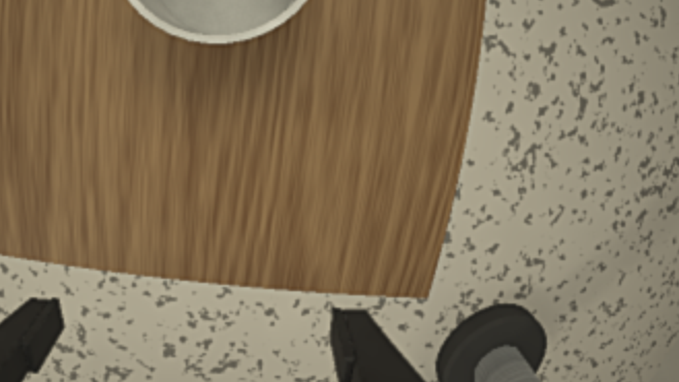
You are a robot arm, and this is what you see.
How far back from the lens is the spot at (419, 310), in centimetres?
The camera is 32.7 cm from the spot at (419, 310).
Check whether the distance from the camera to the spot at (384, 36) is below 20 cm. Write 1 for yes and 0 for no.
0
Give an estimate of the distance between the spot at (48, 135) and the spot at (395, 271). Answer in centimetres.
Straight line: 23.8 cm.
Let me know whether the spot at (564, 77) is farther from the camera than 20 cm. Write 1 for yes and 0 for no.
1
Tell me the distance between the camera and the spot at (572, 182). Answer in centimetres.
The spot at (572, 182) sits about 31.8 cm away.
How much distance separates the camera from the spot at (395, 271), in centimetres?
Close to 31.3 cm.
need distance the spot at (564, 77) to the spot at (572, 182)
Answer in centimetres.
It comes to 7.5 cm.
